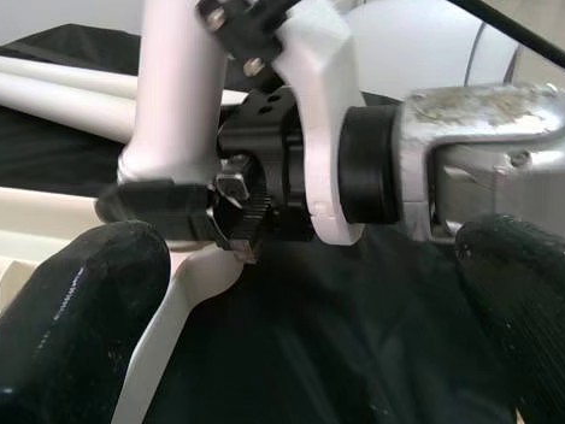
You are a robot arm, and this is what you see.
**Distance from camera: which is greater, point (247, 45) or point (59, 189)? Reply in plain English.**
Point (59, 189).

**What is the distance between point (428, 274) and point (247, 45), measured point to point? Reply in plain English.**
Estimated: 15.4 centimeters.

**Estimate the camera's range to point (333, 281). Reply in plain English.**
It's 25.3 centimeters away.

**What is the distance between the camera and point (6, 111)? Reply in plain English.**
The camera is 39.0 centimeters from point (6, 111).

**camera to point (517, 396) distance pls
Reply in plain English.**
It's roughly 8.0 centimeters from the lens.

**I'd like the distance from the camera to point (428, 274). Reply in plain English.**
Close to 25.5 centimeters.

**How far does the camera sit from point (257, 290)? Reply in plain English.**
Roughly 24.8 centimeters.

